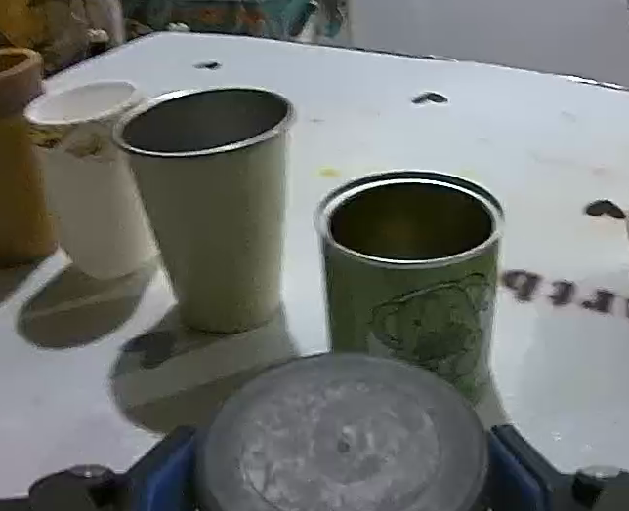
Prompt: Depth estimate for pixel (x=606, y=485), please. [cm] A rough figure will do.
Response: about 9 centimeters

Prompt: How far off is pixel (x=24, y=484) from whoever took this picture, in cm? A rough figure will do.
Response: about 28 centimeters

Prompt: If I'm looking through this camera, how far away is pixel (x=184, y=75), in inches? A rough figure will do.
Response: about 28 inches

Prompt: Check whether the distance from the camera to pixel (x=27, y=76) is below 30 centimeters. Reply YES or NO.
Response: NO

